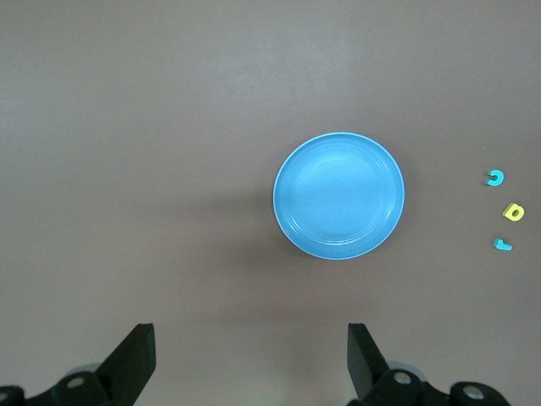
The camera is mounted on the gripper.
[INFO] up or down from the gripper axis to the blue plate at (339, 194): Up.
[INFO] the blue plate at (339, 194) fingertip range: 37.6 cm.
